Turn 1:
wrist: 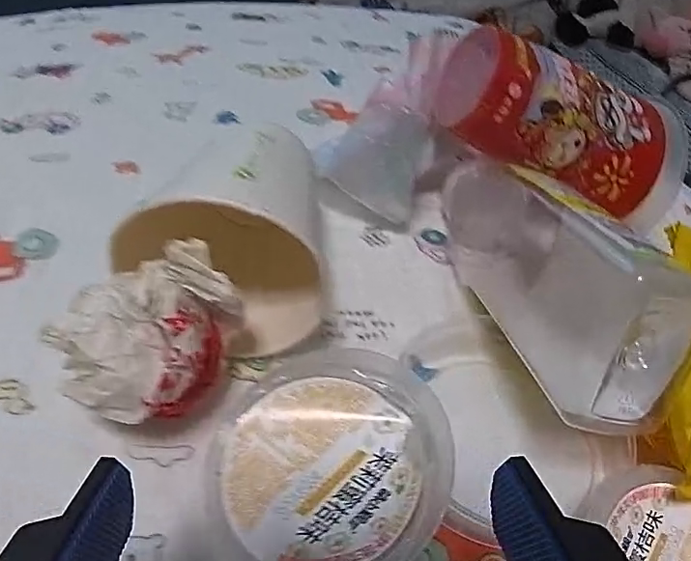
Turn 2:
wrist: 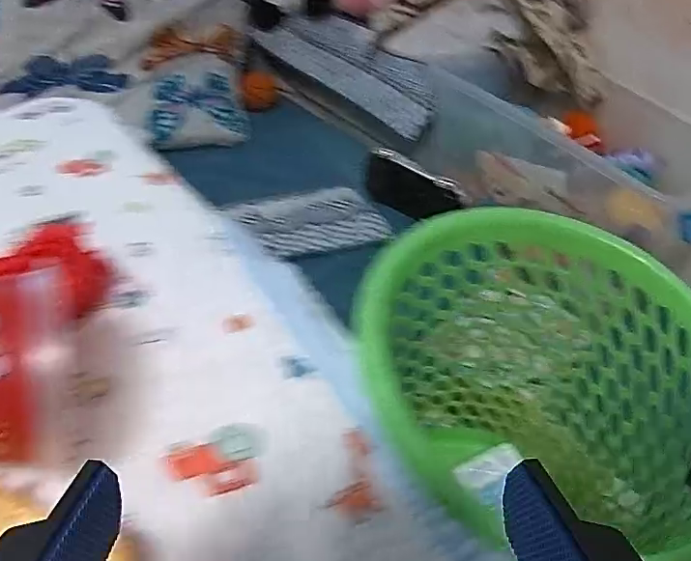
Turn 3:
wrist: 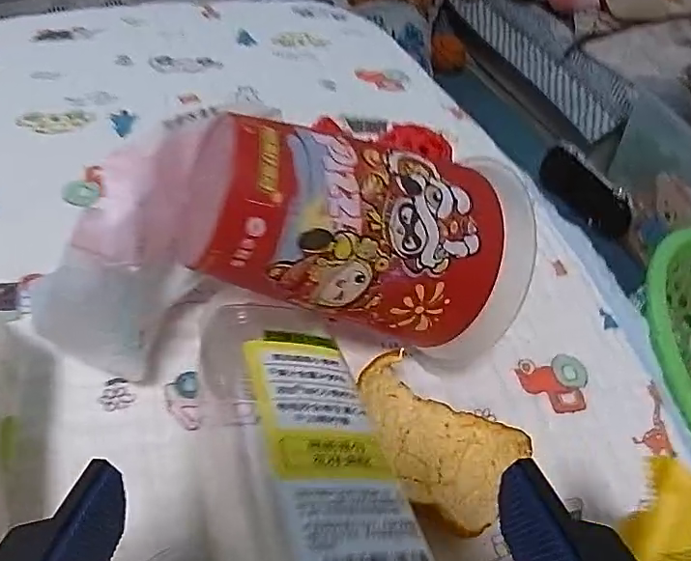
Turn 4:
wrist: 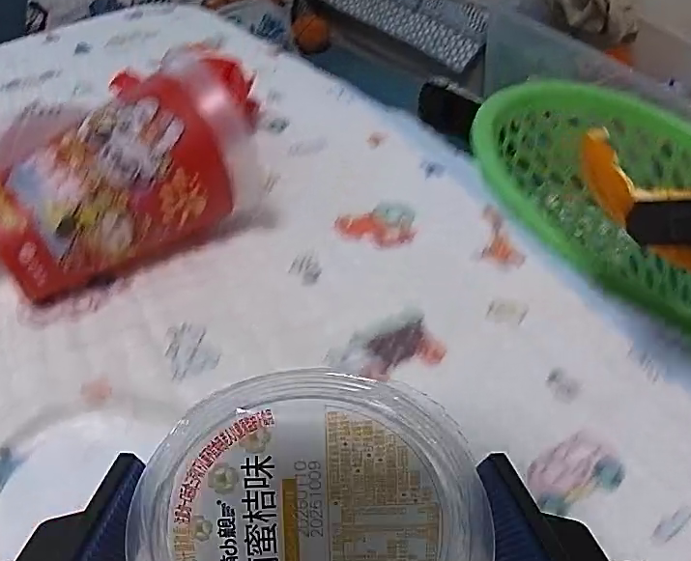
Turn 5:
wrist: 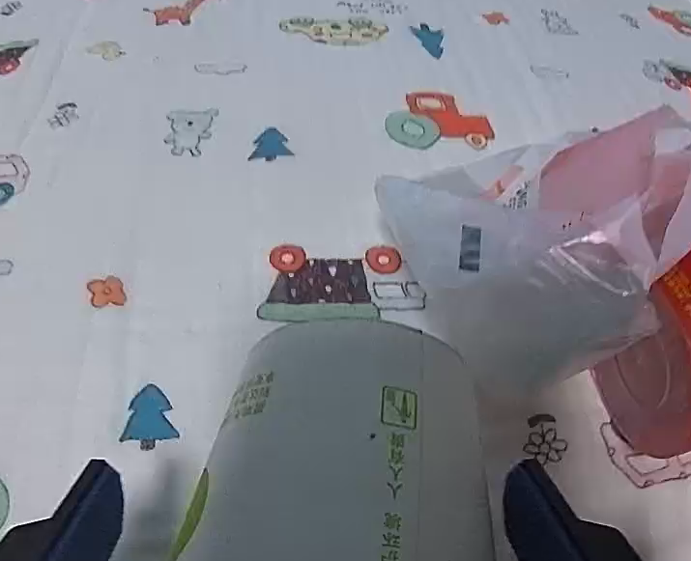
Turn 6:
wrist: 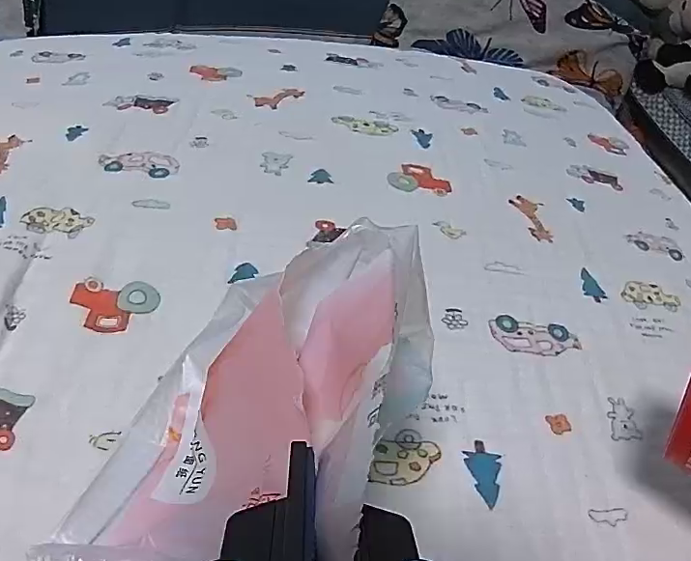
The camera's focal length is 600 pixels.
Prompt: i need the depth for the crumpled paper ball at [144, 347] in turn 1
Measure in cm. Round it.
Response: Roughly 16 cm.

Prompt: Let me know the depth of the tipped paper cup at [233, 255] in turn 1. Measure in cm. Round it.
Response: Looks like 19 cm.

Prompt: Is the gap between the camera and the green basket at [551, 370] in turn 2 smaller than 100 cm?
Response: Yes.

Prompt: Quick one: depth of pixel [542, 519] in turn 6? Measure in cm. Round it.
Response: Somewhere near 23 cm.

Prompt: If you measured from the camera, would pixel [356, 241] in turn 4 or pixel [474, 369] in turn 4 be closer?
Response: That would be pixel [474, 369] in turn 4.

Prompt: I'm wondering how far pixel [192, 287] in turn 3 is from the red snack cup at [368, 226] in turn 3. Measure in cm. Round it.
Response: 6 cm

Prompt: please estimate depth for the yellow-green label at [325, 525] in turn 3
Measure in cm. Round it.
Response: Approximately 13 cm.

